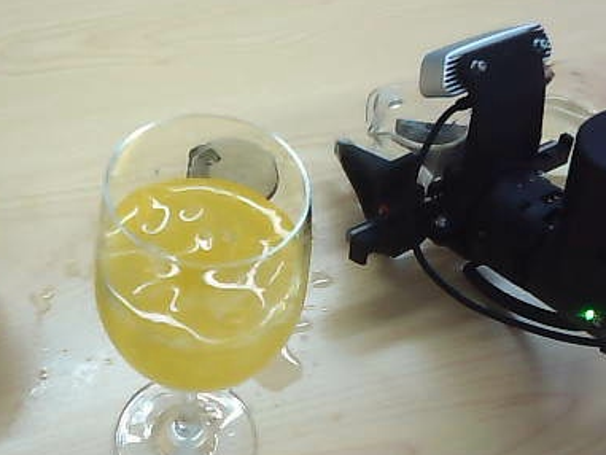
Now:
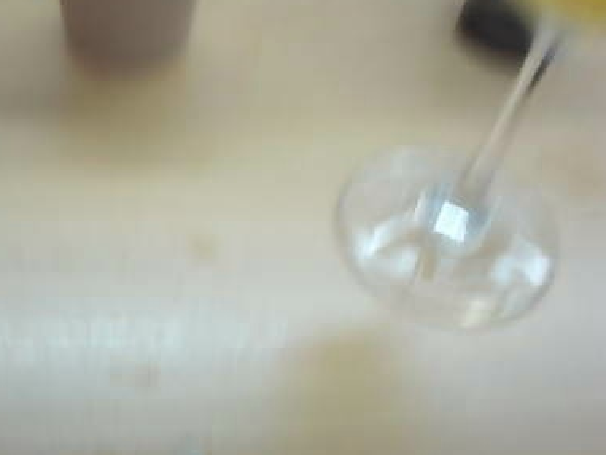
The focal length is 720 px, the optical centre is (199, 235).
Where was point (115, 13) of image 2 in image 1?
out of view
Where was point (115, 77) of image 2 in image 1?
out of view
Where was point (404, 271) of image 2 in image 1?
out of view
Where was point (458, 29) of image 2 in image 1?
hidden
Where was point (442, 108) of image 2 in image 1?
hidden
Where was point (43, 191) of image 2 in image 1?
out of view
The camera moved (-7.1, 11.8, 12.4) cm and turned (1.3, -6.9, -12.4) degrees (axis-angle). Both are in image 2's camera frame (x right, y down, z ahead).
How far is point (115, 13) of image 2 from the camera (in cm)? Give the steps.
Same point in image 1: out of view, so can't triangulate
Depth by eye ~ 27.1 cm
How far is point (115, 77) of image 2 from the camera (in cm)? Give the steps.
Same point in image 1: out of view, so can't triangulate
Depth by eye ~ 29.3 cm
